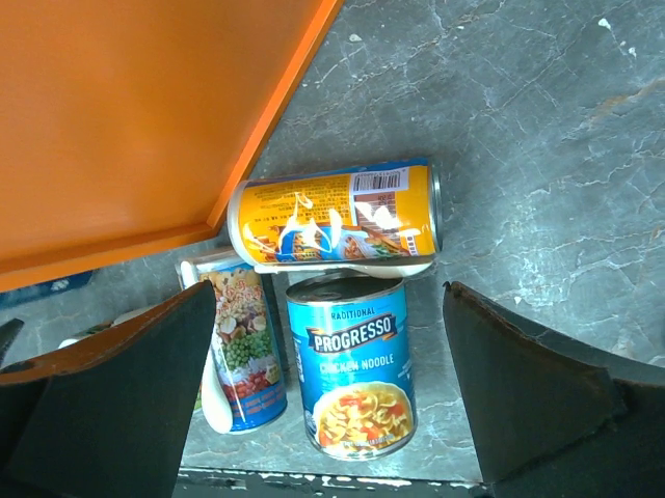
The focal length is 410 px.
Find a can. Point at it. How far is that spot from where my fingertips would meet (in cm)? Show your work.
Where the fingertips would meet: pixel (327, 296), depth ≈ 14.9 cm
Can: pixel (347, 319), depth ≈ 25.1 cm
Forward = object depth − fingertip depth = 25.1 − 14.9 = 10.2 cm
Right of the fingertips ≈ 1.1 cm
Down from the fingertips ≈ 2.6 cm
Straight-line distance = √(forward² + right² + down²) = √(10.2² + 1.1² + 2.6²) = 10.6 cm
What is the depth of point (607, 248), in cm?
27.0
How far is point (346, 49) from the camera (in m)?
0.30
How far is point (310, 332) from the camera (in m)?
0.26
